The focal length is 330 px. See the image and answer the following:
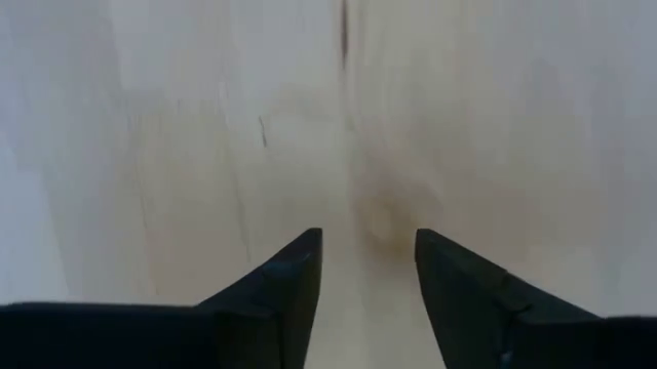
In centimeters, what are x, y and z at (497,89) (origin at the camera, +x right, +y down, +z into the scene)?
(6.4, -3.8, 12.6)

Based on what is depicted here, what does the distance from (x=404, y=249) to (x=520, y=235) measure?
46 millimetres

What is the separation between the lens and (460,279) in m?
0.076

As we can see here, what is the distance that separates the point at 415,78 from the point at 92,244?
161mm

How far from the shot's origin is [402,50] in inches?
5.04

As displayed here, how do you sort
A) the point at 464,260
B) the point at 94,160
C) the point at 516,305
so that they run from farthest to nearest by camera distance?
the point at 94,160 → the point at 464,260 → the point at 516,305

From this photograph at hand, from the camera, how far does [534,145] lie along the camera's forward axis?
0.127 m

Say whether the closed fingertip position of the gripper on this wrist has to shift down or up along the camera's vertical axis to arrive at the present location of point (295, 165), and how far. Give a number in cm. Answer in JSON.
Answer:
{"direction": "up", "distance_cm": 2.8}

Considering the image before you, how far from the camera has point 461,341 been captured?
7.2 centimetres

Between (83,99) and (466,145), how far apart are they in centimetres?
16.4

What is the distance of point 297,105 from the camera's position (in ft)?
0.443

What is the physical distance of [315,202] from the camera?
0.139 metres

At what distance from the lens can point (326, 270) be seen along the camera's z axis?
0.143 metres

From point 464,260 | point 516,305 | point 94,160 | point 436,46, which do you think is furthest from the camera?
point 94,160

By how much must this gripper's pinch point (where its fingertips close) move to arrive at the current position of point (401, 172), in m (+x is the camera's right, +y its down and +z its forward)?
(0.018, -0.025, 0.024)

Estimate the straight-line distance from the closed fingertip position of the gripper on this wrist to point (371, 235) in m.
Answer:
0.030

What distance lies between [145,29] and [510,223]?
0.170m

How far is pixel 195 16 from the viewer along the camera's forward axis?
0.134 m

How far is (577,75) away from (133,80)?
0.177 meters

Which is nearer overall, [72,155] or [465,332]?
[465,332]

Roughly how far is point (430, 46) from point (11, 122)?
18.6 cm

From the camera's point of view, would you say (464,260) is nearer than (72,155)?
Yes

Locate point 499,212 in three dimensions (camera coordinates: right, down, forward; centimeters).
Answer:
(6.7, 1.0, 13.2)

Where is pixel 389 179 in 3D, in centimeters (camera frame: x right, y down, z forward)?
(2.4, -0.3, 13.5)

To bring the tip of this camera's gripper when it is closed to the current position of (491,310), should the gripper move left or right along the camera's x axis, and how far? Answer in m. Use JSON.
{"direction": "right", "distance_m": 0.020}

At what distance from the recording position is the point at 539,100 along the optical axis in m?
0.125
